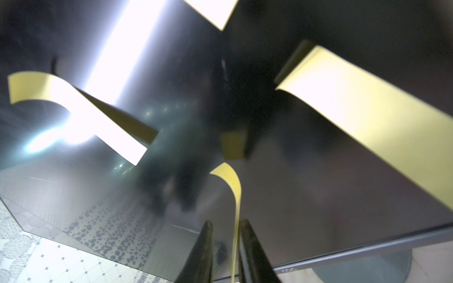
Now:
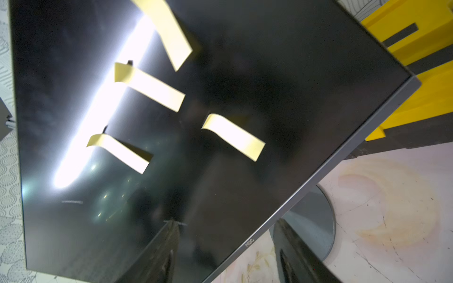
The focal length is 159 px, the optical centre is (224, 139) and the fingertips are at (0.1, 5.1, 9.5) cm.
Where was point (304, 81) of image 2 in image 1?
out of view
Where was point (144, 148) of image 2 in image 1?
[139, 116]
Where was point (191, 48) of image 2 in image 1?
out of view
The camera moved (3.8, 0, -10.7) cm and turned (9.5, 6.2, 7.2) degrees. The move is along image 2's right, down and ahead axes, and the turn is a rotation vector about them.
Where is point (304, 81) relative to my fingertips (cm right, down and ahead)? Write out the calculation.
Same point in image 1: out of view, so can't triangulate
Depth ≈ 16.4 cm
Right of the camera ≈ 8.3 cm
Down from the camera ≈ -5.6 cm
From the fingertips = (right, down, depth) - fingertips = (8.3, -5.6, 16.4) - (0.1, 5.1, 9.5) = (8.2, -10.7, 6.9) cm
Between the fingers? no
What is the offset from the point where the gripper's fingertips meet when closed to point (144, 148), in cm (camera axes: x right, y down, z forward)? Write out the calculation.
Same point in image 1: (139, 116)
Lens distortion: small
Corrected for the turn = (139, 116) rotated by (-9.5, -6.2, -7.2) degrees = (115, 154)
Shift in x = 115 - 144 = -29 px
Pixels from centre = 115 - 224 = -109 px
Depth = (focal length · move right - pixels from centre · move ahead) / shift = (159 · 3.8 - (-109) · (-10.7)) / (-29) = (604.2 - 1166.3) / (-29) = -562.1 / (-29) = 19.4 cm
Right of the camera = (x - centre x) · depth / focal length = (144 - 224) · 19.4 / 159 = -9.8 cm
Down from the camera = (y - centre y) · depth / focal length = (148 - 139) · 19.4 / 159 = 1.1 cm
From the fingertips = (right, down, depth) - fingertips = (-9.8, 1.1, 19.4) - (0.1, 5.1, 9.5) = (-9.9, -4.0, 9.9) cm
Between the fingers? no
